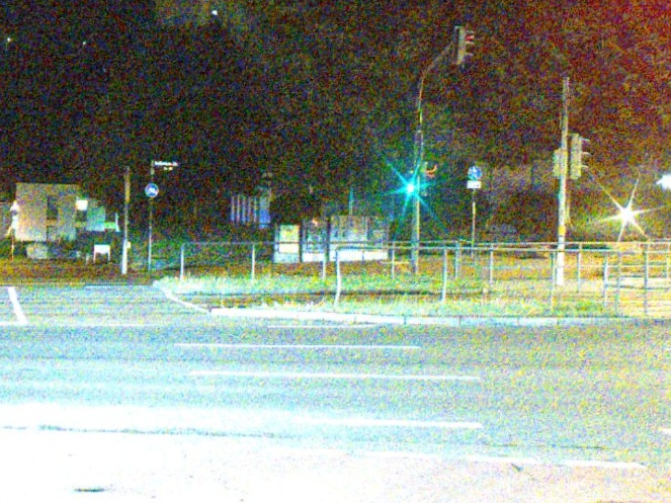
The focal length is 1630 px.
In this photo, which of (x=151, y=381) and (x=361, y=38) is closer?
(x=151, y=381)

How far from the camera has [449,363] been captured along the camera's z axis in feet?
60.2

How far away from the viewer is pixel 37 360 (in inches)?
698

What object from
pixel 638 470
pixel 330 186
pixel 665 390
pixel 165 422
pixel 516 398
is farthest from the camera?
pixel 330 186

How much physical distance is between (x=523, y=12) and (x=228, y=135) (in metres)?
10.9

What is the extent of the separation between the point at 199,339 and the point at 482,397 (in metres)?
6.04

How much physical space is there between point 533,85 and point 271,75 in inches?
553

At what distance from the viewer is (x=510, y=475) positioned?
10.9 m

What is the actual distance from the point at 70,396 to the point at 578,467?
496 centimetres

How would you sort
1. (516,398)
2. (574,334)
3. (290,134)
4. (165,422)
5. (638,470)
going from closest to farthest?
1. (638,470)
2. (165,422)
3. (516,398)
4. (574,334)
5. (290,134)

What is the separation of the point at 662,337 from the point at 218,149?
37.3m

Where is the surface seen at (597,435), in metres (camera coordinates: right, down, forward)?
(2.02, 1.36, 13.19)

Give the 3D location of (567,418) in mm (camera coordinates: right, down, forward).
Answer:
(1917, 1334, 14133)

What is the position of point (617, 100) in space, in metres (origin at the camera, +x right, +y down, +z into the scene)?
(10.73, -5.54, 64.61)

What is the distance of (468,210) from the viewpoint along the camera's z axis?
6001 centimetres

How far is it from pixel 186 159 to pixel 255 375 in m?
41.6

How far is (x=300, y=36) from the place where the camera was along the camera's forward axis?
2107 inches

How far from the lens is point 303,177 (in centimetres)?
5218

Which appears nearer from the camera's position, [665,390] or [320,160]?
[665,390]

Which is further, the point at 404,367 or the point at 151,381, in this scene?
the point at 404,367

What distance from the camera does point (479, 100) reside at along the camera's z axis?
55596 mm

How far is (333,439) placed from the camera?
40.5ft

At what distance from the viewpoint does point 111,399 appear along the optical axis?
14427mm
